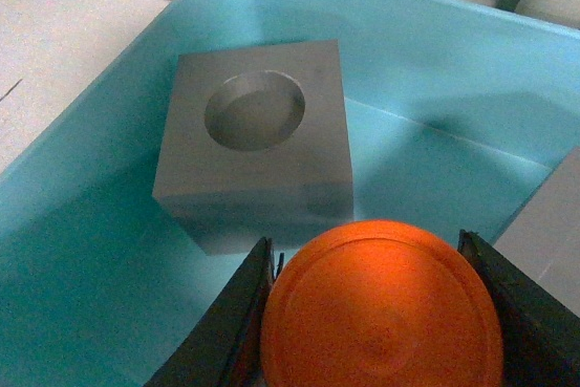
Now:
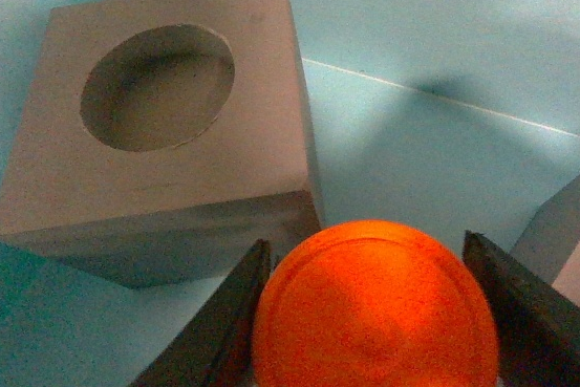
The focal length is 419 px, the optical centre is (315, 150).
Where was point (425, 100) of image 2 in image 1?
[429, 132]
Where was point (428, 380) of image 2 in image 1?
moved
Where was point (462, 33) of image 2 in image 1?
[457, 86]
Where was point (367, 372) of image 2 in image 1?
moved
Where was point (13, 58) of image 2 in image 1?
[155, 86]
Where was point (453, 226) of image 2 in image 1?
[448, 226]
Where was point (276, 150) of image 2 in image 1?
[331, 156]
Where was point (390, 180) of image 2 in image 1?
[400, 190]
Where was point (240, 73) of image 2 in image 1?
[308, 107]
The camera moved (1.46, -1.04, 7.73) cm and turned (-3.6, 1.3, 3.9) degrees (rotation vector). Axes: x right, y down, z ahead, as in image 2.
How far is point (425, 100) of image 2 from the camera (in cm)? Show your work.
Match in image 1: (429, 132)
Lens distortion: small
Corrected for the turn = (429, 132) rotated by (3.6, -1.3, -3.9) degrees = (417, 98)
Parallax in x = 417 - 425 = -8 px, too small to triangulate
Estimated depth ≈ 23.3 cm
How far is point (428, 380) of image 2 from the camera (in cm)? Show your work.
Match in image 1: it moved, so can't triangulate
Estimated depth ≈ 7.6 cm
